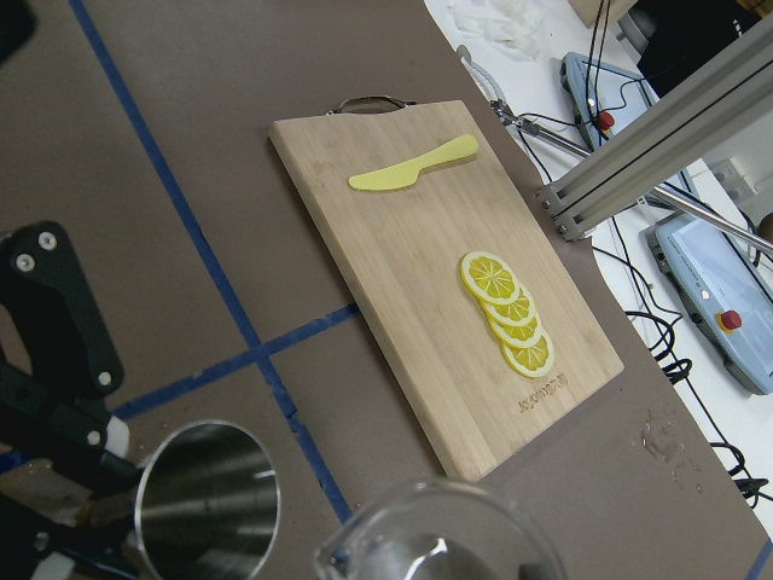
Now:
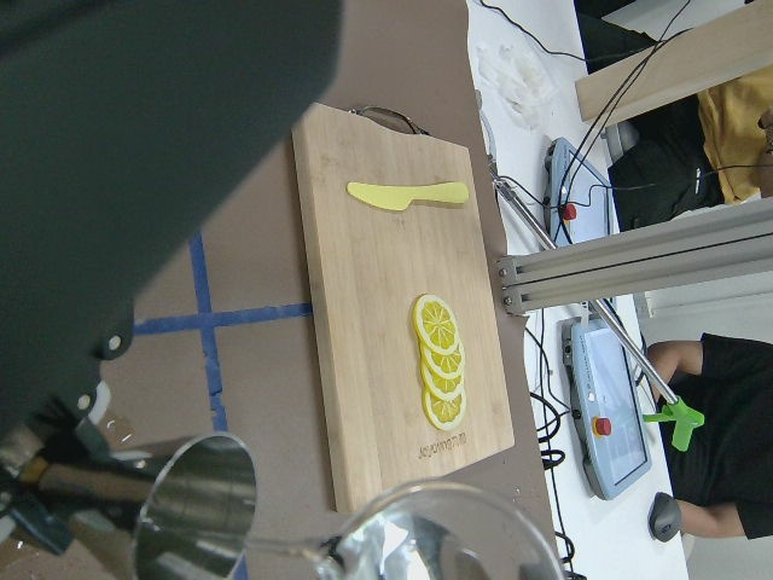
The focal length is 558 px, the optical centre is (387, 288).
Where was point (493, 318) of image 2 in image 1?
[552, 251]
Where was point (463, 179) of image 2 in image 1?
[467, 131]
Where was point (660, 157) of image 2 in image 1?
[687, 27]
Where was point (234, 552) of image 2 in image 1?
[271, 528]
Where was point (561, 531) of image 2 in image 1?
[720, 440]
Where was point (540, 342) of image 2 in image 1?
[626, 260]
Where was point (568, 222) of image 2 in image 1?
[608, 131]
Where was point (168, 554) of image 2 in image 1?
[210, 551]
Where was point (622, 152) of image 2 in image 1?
[647, 41]
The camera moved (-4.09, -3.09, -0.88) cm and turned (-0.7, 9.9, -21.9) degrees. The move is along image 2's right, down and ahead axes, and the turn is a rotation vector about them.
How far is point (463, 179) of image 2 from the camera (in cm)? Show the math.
Same point in image 1: (467, 131)
Lens distortion: small
Corrected for the turn = (467, 131) rotated by (0.7, -9.9, 21.9) degrees = (426, 149)
Disparity in x = 426 - 463 = -37 px
Pixels from centre = 426 - 387 = 39 px
Depth = (focal length · move right - pixels from centre · move ahead) / disparity = (558 · (-4.09) - 39 · (-0.88)) / (-37) = (-2282.22 - (-34.32)) / (-37) = -2247.9 / (-37) = 60.8 cm
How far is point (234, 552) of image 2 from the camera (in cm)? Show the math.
Same point in image 1: (271, 528)
Lens distortion: small
Corrected for the turn = (271, 528) rotated by (0.7, -9.9, 21.9) degrees = (81, 453)
Disparity in x = 81 - 234 = -153 px
Pixels from centre = 81 - 387 = -306 px
Depth = (focal length · move right - pixels from centre · move ahead) / disparity = (558 · (-4.09) - (-306) · (-0.88)) / (-153) = (-2282.22 - 269.28) / (-153) = -2551.5 / (-153) = 16.7 cm
